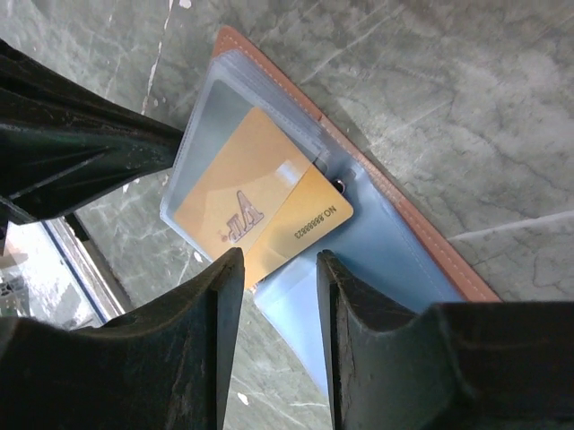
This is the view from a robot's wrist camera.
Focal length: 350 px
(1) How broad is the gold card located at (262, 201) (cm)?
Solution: 5.4
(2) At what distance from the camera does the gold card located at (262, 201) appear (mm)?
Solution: 147
